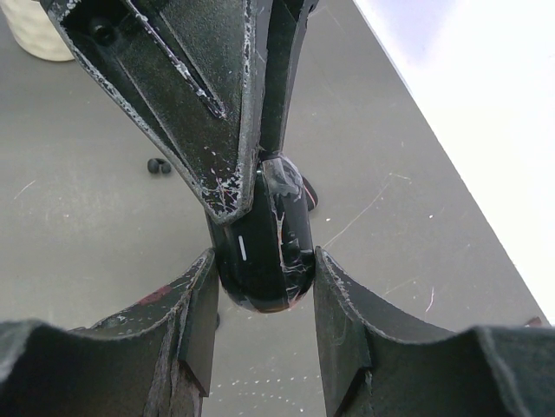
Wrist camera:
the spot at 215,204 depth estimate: 124 mm
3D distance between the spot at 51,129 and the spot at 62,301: 199 mm
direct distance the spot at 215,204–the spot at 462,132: 626 mm
